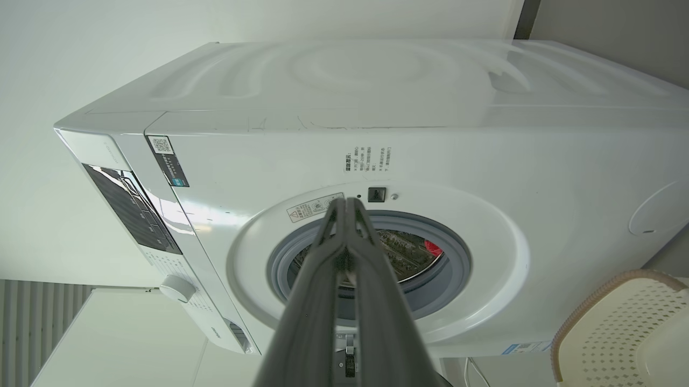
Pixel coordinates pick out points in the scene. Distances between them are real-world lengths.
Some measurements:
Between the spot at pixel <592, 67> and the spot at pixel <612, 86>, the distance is 5 inches.
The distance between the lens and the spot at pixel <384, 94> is 13 inches.
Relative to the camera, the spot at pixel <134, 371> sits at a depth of 47 inches.
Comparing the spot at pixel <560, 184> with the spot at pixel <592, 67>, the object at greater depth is the spot at pixel <592, 67>.
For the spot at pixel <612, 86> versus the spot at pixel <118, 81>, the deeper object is the spot at pixel <118, 81>.
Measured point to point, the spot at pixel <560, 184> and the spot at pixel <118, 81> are 43 inches apart.
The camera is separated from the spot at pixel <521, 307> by 19 inches.
